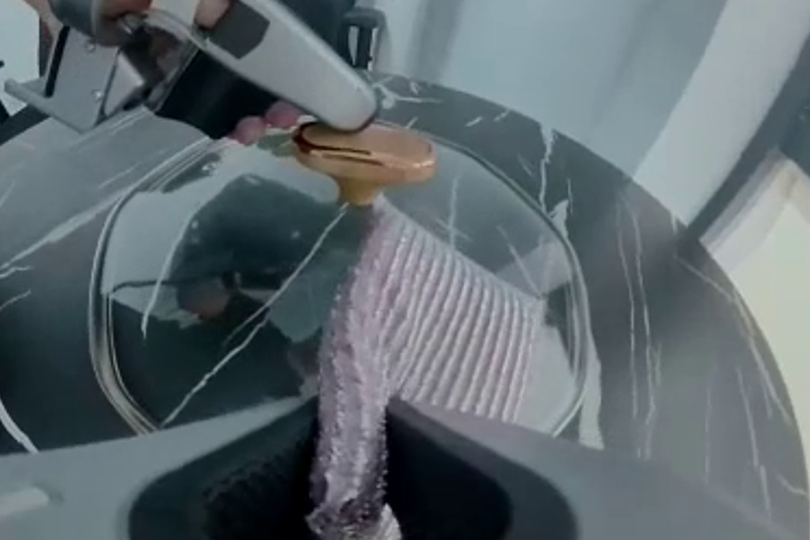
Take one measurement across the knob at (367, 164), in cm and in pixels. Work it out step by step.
Physical span ≈ 6.4 cm
Endpoints: (303, 163), (433, 167)
Span in the image = √((433 - 303)² + (167 - 163)²) = 130 px
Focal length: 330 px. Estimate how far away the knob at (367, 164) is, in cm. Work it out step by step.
Depth = focal length · physical span / span in the image = 330 · 6.4 / 130 = 16.2 cm
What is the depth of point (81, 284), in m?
0.15
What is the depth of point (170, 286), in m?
0.16
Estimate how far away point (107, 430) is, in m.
0.11
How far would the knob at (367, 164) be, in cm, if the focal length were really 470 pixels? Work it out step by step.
Depth = focal length · physical span / span in the image = 470 · 6.4 / 130 = 23.1 cm
